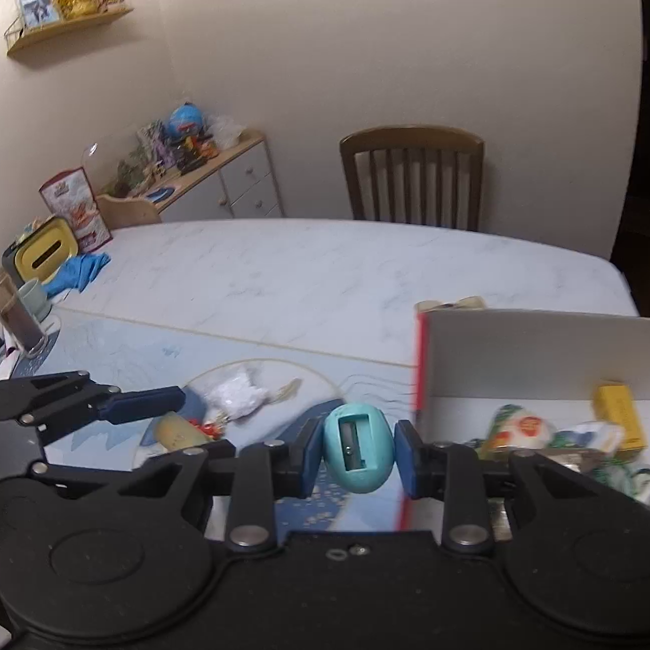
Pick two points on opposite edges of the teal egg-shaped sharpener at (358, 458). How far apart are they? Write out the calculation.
Real size ~ 3.3 cm
Edge pixels: (358, 403), (358, 493)
Apparent size = 493 - 403 = 90 px
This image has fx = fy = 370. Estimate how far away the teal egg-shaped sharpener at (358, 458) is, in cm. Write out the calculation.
Depth = focal length * real size / apparent size = 370 * 3.3 / 90 = 13.6 cm
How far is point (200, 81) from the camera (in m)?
1.067
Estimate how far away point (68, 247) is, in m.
0.696
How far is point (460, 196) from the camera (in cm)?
113.0
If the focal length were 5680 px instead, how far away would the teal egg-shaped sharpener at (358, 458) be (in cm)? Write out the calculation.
Depth = focal length * real size / apparent size = 5680 * 3.3 / 90 = 208.3 cm
